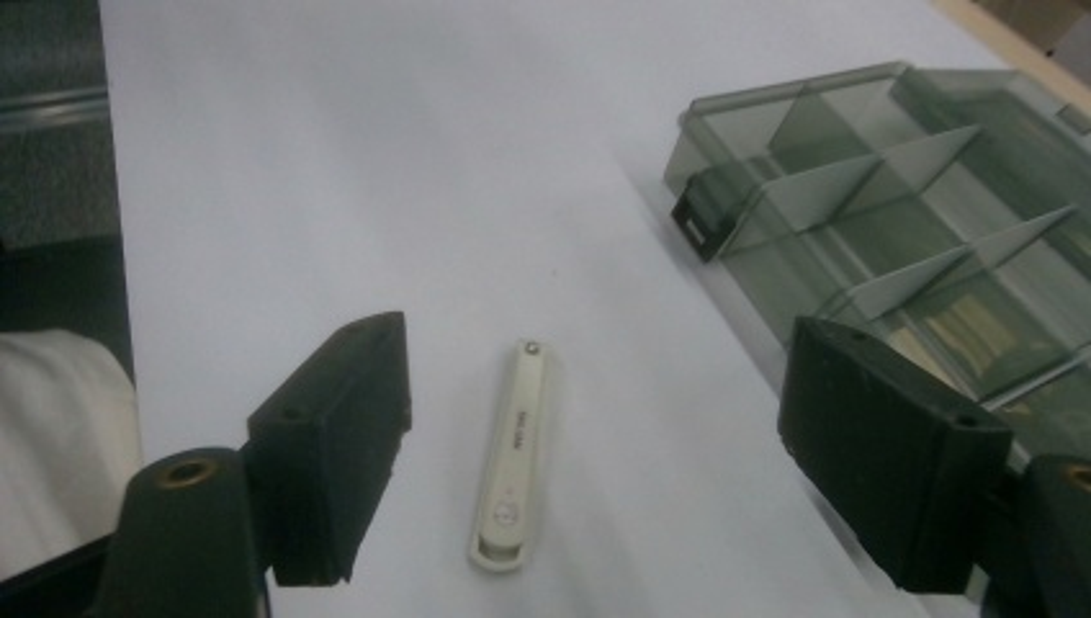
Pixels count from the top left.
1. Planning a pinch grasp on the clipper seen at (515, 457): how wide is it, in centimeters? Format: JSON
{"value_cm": 1.6}
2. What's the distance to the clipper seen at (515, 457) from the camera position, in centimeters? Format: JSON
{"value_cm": 16.5}
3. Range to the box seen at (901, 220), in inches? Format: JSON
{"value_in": 8.6}
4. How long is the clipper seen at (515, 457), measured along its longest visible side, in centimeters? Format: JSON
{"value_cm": 7.0}
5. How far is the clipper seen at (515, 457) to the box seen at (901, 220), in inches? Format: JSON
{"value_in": 7.0}
